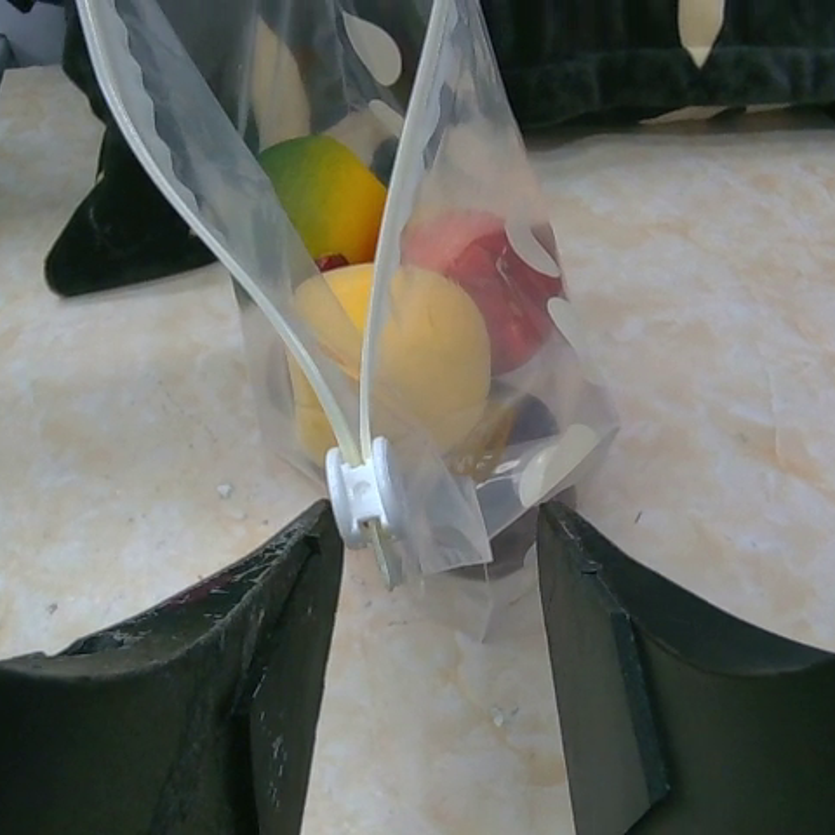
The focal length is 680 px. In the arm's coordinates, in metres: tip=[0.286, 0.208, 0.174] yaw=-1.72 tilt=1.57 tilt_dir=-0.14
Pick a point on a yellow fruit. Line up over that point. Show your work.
Yellow fruit: pixel (327, 190)
Going straight down, the gripper lands at: (422, 731)
Gap right in the image ~ -0.043 m
Gap up in the image ~ 0.146 m
Image right, in the arm's axes = (cos(yaw), sin(yaw)) = (cos(-1.72), sin(-1.72)) = (-0.149, -0.989)
Image up, in the arm's axes = (-sin(yaw), cos(yaw)) = (0.989, -0.149)
Move = gap right * image right + gap up * image up = -0.043 * (-0.149, -0.989) + 0.146 * (0.989, -0.149) = (0.151, 0.021) m
Goal = tip + move = (0.286, 0.208) + (0.151, 0.021) = (0.437, 0.229) m
Length of the move = sqrt(0.151**2 + 0.021**2) = 0.152 m
Lined up before moving (within 0.02 m)? 0.152 >= 0.02, so no
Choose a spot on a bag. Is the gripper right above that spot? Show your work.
Bag: pixel (366, 200)
Going straight down, the gripper lands at: (422, 731)
Gap right in the image ~ -0.029 m
Gap up in the image ~ 0.147 m
Image right, in the arm's axes = (cos(yaw), sin(yaw)) = (cos(-1.72), sin(-1.72)) = (-0.149, -0.989)
Image up, in the arm's axes = (-sin(yaw), cos(yaw)) = (0.989, -0.149)
Move = gap right * image right + gap up * image up = -0.029 * (-0.149, -0.989) + 0.147 * (0.989, -0.149) = (0.150, 0.007) m
Goal = tip + move = (0.286, 0.208) + (0.150, 0.007) = (0.436, 0.215) m
Length of the move = sqrt(0.150**2 + 0.007**2) = 0.150 m
Lined up (within 0.02 m)? 0.150 >= 0.02, so no
